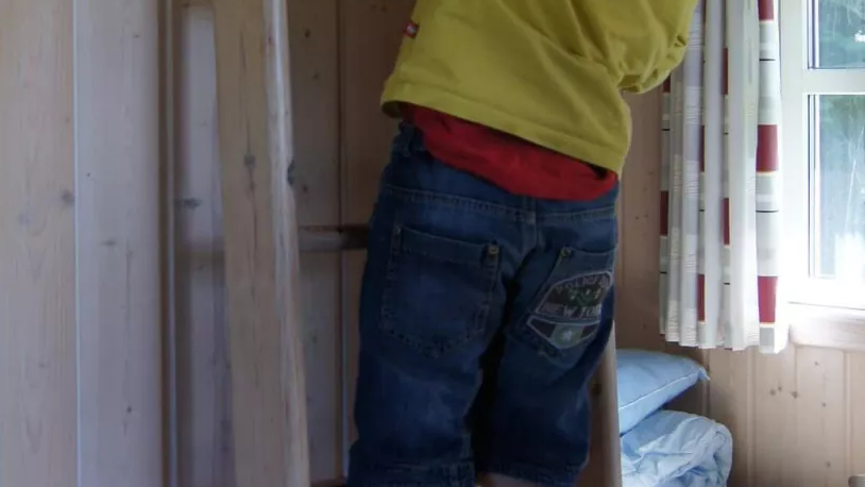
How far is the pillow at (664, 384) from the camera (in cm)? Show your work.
Opposite edges: (616, 377), (707, 377)
True span ≈ 27.5 cm
Span in the image = 707 - 616 = 91 px
Focal length ≈ 1500 px
Distance = focal length · true span / span in the image = 1500 · 27.5 / 91 = 453.3 cm
